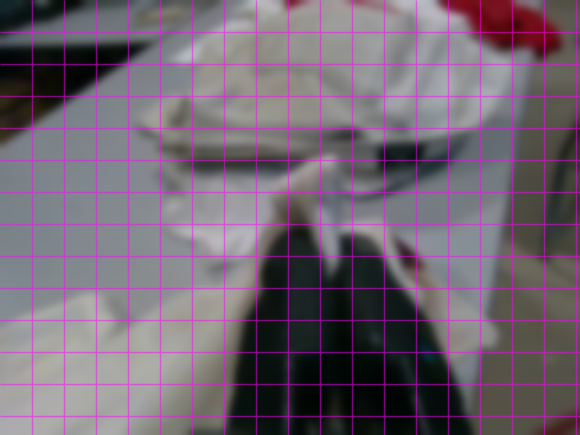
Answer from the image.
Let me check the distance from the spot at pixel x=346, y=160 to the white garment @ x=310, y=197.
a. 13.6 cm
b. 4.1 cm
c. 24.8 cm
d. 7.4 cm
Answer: c
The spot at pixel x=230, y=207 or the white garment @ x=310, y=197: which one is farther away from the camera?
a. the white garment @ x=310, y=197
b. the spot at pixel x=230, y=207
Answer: b
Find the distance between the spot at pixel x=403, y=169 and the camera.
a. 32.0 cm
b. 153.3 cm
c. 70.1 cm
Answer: a
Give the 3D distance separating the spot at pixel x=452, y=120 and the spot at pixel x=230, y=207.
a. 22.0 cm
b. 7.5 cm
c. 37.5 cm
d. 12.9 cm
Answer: a
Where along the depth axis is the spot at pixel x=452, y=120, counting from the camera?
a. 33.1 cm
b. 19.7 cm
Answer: a
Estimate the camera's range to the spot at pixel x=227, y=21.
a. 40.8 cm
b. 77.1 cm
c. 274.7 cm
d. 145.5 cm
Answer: b
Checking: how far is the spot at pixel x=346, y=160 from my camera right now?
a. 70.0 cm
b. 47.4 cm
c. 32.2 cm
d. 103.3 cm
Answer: c
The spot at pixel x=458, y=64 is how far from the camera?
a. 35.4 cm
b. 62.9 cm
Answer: a
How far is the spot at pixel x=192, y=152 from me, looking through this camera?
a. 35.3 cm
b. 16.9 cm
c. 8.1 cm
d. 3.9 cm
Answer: a
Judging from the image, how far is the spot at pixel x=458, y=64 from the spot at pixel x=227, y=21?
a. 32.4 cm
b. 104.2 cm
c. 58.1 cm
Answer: c
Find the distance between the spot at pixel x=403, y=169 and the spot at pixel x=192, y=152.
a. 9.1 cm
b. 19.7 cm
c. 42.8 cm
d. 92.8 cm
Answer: b
